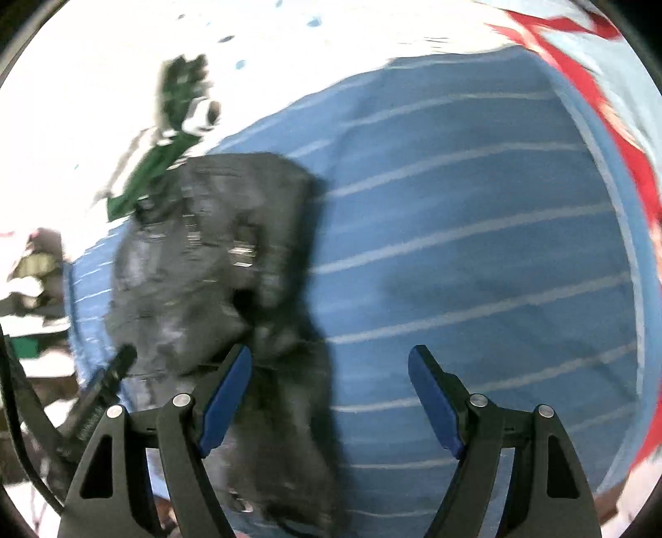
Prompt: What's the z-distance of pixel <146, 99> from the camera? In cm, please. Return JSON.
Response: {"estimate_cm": 21.8}

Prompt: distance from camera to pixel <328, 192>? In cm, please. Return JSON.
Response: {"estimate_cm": 25.2}

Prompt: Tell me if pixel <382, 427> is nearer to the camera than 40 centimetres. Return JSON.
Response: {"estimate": true}

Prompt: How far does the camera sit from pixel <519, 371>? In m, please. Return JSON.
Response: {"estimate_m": 0.173}

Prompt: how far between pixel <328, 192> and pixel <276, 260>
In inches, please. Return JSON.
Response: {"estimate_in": 3.5}

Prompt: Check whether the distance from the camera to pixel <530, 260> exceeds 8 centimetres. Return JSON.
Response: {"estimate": true}

